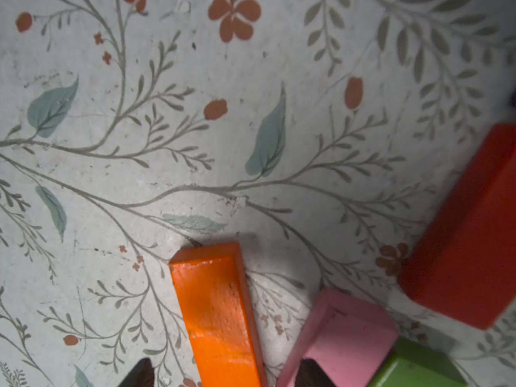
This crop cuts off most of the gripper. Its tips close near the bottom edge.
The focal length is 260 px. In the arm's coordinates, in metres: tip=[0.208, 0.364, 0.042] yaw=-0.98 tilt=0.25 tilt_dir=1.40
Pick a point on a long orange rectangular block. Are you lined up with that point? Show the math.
Long orange rectangular block: at (216, 315)
Where the gripper would land: (239, 337)
Gap right in the picture ≈ -0.010 m
Gap up in the picture ≈ 0.009 m
Picture right, in the arm's axes = (cos(yaw), sin(yaw)) = (cos(-0.98), sin(-0.98)) = (0.557, -0.830)
Picture up, in the arm's axes = (-sin(yaw), cos(yaw)) = (0.830, 0.557)
Move = gap right × picture right + gap up × picture up = -0.010 × (0.557, -0.830) + 0.009 × (0.830, 0.557) = (0.002, 0.013) m
New position = tip + move = (0.208, 0.364) + (0.002, 0.013) = (0.210, 0.377) m
Distance to move = √(0.002² + 0.013²) = 0.013 m
Lined up (within 0.02 m)? 0.013 < 0.02, so yes
